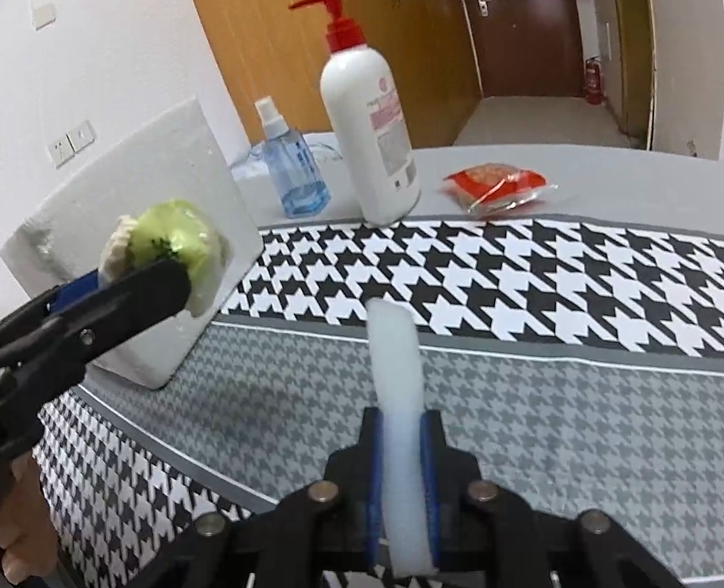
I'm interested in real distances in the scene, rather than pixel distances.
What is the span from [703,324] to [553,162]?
0.224m

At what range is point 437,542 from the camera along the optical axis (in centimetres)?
6.3

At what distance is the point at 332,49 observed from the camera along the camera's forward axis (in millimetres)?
231

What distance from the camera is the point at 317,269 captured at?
288mm

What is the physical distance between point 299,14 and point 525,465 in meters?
1.471

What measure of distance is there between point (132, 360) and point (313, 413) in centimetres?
14.1

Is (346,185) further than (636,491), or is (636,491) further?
(346,185)

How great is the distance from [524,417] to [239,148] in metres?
1.679

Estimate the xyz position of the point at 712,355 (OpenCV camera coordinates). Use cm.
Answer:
(18.2, 2.8, 12.6)

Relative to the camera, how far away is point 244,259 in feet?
1.043

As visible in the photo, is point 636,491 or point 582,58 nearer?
point 636,491

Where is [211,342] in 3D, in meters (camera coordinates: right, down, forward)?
(-0.116, 0.035, 0.265)

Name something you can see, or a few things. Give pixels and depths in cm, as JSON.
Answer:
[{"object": "white soft foam strip", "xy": [395, 355], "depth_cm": 12.8}, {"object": "white foam box", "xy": [159, 167], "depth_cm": 22.9}]

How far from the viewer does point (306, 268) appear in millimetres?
295

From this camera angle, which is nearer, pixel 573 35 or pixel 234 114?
pixel 234 114

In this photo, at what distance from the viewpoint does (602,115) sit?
7.473 feet

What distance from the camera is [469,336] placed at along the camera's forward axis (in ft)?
0.636

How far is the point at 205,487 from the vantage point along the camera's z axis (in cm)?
17.1
